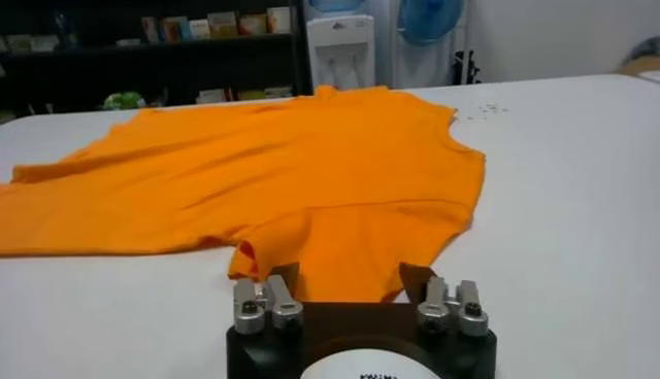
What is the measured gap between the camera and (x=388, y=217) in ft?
0.913

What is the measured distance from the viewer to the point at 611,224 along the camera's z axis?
9.91 inches

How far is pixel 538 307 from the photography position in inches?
7.57

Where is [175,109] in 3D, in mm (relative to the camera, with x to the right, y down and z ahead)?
(-305, -157, 648)

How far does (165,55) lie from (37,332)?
2034 millimetres

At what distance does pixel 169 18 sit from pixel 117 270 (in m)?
1.953

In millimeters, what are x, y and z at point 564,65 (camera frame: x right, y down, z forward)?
(1297, -706, 1880)

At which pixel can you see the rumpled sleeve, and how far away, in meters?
(269, 252), 0.238 meters

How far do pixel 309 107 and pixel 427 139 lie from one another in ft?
0.792

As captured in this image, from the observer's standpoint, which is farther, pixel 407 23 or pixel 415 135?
pixel 407 23

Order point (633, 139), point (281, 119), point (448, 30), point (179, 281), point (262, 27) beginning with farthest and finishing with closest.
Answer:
point (262, 27) > point (448, 30) > point (281, 119) > point (633, 139) > point (179, 281)

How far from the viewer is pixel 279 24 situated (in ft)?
5.205

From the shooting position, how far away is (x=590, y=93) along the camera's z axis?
1.752 ft

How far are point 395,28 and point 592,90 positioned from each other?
3.789 ft

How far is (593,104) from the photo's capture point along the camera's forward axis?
485mm

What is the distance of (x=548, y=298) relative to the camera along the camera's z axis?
197 mm

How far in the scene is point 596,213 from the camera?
26.3 centimetres

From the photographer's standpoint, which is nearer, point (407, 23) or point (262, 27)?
point (407, 23)
